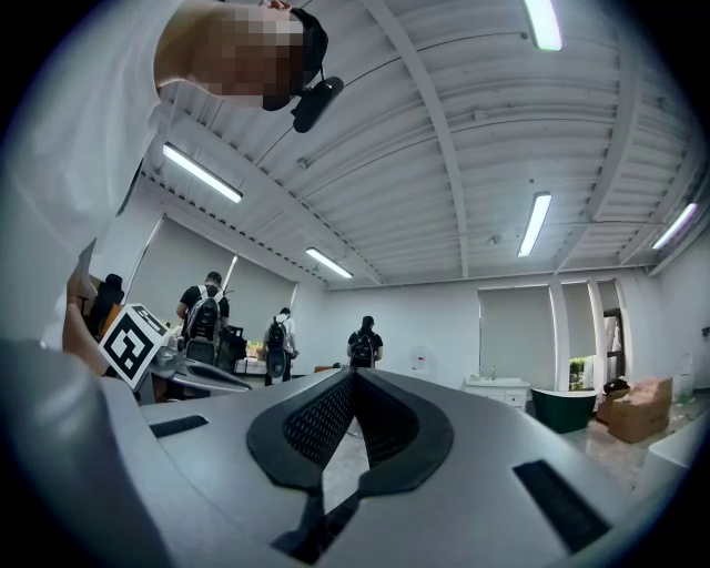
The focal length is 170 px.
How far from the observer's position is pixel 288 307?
13.649 ft

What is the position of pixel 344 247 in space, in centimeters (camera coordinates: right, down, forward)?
(-20.6, -68.2, 289.7)

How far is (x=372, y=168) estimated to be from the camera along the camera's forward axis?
151.3 cm

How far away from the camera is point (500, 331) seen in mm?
2396

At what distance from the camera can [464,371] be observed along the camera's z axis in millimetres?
2496

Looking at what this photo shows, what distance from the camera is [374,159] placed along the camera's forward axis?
4.599 feet

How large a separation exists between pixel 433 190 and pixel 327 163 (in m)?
1.184

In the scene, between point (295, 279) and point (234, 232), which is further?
point (295, 279)

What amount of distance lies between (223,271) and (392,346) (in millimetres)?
3994

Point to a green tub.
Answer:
(564, 405)

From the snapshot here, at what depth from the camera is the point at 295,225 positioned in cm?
263.8

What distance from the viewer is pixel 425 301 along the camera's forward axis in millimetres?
3429

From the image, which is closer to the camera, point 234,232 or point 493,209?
point 493,209

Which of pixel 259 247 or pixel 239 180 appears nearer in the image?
pixel 239 180

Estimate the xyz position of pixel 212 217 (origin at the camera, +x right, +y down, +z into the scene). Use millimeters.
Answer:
(-2813, -1346, 2542)

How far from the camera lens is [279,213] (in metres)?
2.393

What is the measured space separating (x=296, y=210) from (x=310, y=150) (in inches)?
34.26

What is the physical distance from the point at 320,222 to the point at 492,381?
146.75 inches
